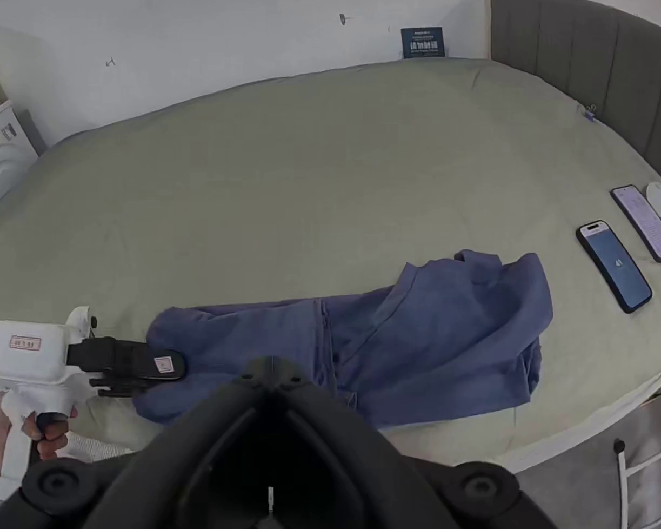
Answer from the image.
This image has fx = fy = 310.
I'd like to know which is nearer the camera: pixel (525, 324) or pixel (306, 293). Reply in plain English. Pixel (525, 324) and pixel (306, 293) differ in depth, and the closer of them is pixel (525, 324).
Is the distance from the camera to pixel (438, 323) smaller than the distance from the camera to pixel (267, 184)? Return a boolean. True
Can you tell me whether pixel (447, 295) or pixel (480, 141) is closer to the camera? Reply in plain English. In the comparison between pixel (447, 295) and pixel (480, 141), the closer to the camera is pixel (447, 295).
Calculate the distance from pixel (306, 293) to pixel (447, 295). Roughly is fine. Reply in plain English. Measured point to point, pixel (306, 293) and pixel (447, 295) are 162 mm apart.
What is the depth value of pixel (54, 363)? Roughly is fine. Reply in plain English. From where the picture was taken, pixel (54, 363) is about 187 mm away.
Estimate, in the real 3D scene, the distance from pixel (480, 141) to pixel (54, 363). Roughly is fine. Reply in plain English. The distance of pixel (480, 141) from pixel (54, 363) is about 710 mm.
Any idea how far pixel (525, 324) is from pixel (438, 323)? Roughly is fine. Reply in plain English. Pixel (525, 324) and pixel (438, 323) are 78 mm apart.
